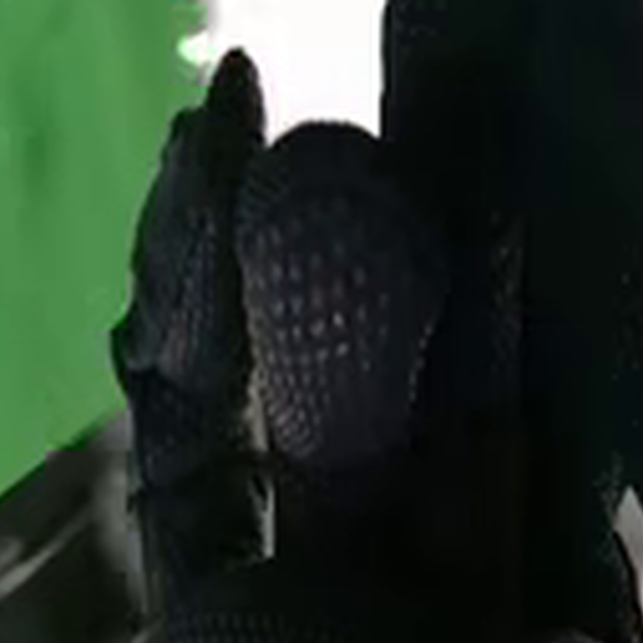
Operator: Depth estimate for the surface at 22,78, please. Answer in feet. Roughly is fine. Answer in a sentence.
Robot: Looking through the camera, the surface at 22,78 is about 4 ft away.
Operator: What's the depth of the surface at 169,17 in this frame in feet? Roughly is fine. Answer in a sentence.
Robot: The distance from the camera to the surface at 169,17 is 4 ft.
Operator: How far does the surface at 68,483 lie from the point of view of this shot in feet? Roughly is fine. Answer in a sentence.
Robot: The range from the camera to the surface at 68,483 is 10 ft.
